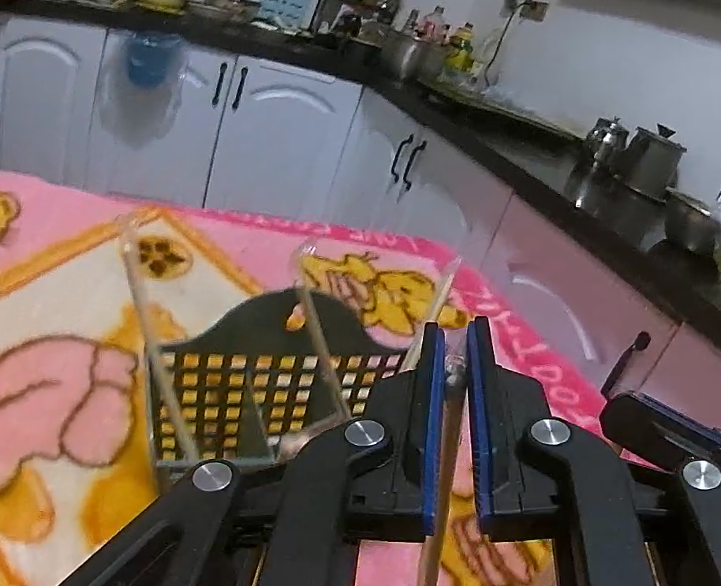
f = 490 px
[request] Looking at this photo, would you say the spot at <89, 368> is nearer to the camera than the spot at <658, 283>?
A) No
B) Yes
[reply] B
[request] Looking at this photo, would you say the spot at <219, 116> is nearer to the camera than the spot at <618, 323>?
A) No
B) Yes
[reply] A
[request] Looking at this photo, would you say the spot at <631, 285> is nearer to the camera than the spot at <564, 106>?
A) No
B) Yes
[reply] B
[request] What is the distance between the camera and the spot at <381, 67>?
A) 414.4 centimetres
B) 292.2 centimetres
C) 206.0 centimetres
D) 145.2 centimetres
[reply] D
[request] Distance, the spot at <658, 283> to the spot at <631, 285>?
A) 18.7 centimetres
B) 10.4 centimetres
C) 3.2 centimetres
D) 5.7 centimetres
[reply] D
